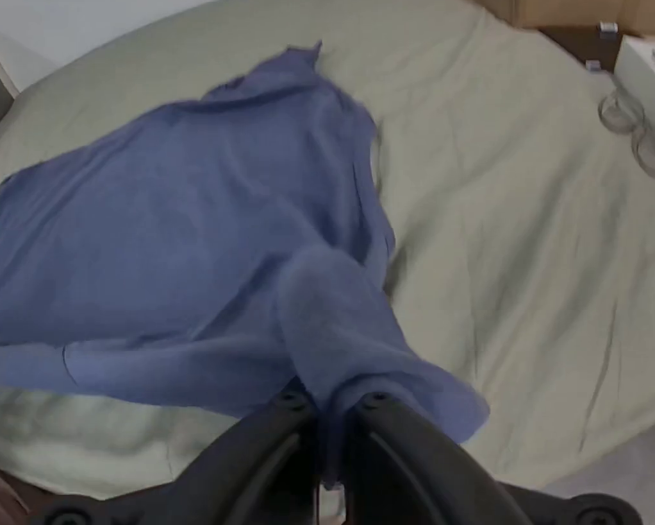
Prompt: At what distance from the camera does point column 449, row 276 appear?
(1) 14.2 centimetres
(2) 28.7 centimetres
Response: 2

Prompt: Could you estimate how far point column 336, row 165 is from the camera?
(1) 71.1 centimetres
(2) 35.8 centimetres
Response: 2

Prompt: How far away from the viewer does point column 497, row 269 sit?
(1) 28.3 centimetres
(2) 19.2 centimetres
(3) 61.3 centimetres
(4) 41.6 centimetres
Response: 1

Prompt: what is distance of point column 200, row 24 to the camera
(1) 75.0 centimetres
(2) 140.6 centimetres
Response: 1

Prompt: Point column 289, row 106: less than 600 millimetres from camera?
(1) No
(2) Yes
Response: 2

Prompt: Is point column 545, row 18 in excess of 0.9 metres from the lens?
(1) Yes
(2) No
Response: 2

